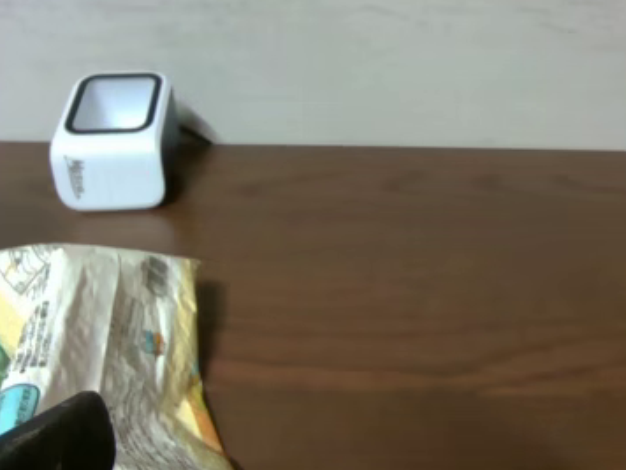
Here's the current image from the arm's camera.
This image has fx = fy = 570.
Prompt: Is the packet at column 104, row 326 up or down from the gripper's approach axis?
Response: In the tool frame, the vertical direction toward the packet at column 104, row 326 is down.

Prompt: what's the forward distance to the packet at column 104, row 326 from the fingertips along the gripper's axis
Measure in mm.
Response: The approach depth from the fingertips to the packet at column 104, row 326 is about 152 mm.

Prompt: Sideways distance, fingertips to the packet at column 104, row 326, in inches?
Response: The side-to-side move that centers the gripper on the packet at column 104, row 326 is 5.4 in to the left.

